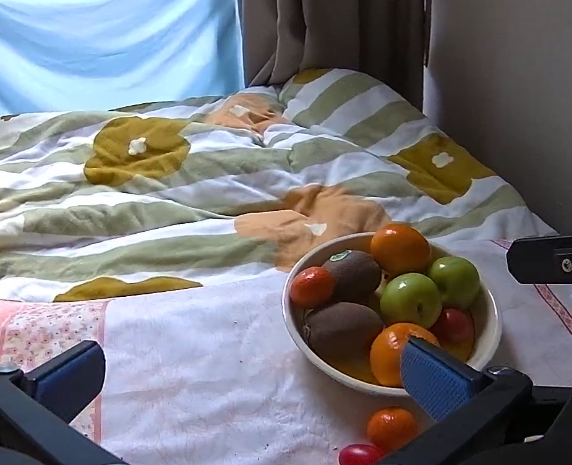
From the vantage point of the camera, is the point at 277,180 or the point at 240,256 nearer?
the point at 240,256

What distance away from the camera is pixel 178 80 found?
4.967 feet

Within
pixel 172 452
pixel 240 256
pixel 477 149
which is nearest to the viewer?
pixel 172 452

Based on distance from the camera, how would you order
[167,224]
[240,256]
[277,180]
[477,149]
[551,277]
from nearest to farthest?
[551,277] → [240,256] → [167,224] → [277,180] → [477,149]

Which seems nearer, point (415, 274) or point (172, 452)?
point (172, 452)

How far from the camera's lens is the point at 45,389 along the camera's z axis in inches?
3.92

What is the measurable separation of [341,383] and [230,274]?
429 mm

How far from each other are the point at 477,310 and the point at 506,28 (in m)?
0.98

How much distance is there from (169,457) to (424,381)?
26.0cm

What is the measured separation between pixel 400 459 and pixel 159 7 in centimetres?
158.4

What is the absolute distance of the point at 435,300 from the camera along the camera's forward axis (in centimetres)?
38.1

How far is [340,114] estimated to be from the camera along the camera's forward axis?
3.901 feet

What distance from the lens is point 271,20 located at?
1.26 m

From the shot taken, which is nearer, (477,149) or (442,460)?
(442,460)

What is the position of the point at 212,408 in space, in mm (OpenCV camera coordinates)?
(-58, 142, 350)

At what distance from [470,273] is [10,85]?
1562mm

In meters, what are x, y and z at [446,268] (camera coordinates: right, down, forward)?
(0.148, 0.033, 0.407)

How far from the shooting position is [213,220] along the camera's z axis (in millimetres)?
846

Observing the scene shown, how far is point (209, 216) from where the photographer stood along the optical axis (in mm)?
877

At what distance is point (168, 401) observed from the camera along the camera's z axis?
35.3 centimetres

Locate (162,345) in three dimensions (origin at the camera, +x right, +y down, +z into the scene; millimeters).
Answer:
(-111, 103, 400)

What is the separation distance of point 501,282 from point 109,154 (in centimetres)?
88.4

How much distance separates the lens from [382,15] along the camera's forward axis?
1.37 metres
